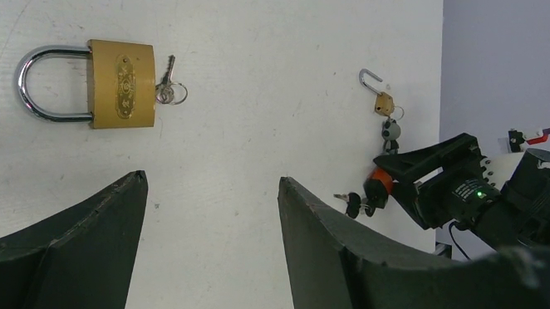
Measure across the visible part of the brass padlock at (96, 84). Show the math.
Real span ≈ 13.1 cm
Endpoints: (17, 84), (181, 84)
Span in pixels = 181 − 17 = 164 px
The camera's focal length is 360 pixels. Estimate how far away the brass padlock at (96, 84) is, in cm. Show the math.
Distance from the camera = focal length × real span ÷ span in pixels = 360 × 13.1 ÷ 164 = 28.8 cm
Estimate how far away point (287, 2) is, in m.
0.398
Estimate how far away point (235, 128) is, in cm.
36.8
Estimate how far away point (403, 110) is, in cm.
56.9
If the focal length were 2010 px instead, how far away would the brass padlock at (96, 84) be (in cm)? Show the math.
Distance from the camera = focal length × real span ÷ span in pixels = 2010 × 13.1 ÷ 164 = 160.6 cm
